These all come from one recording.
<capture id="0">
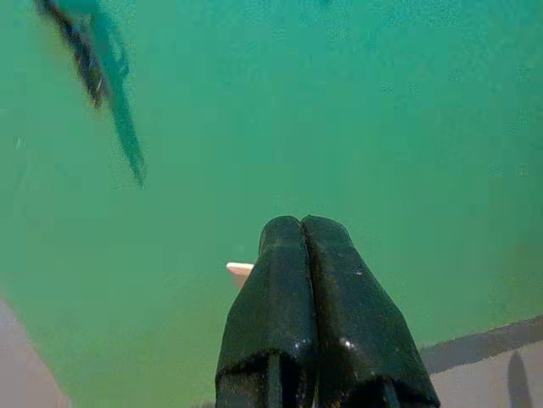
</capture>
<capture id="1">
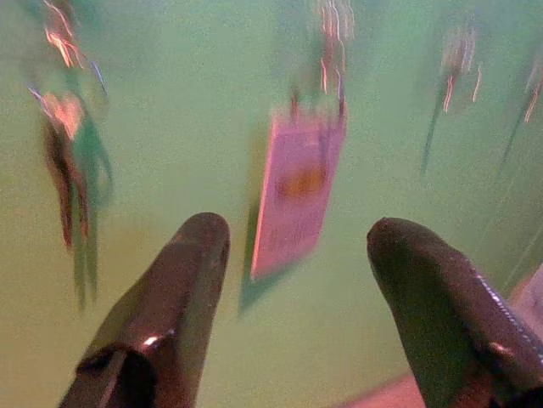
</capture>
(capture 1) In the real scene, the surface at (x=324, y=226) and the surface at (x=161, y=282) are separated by 6.3 inches, point to point.
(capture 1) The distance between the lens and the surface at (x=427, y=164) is 9.6 inches.
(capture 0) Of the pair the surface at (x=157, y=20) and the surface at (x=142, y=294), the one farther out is the surface at (x=142, y=294).
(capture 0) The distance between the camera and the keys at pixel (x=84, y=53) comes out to 5.7 inches.
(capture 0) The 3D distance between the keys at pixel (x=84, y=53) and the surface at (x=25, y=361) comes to 7.6 inches.
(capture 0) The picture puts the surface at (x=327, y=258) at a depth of 2.8 inches.
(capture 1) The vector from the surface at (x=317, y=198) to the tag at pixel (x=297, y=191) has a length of 0.7 inches.
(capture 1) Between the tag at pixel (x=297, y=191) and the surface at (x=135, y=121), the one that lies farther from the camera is the tag at pixel (x=297, y=191).
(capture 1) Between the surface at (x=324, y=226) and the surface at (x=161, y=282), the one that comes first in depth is the surface at (x=161, y=282).
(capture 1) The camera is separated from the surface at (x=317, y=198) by 8.0 inches.
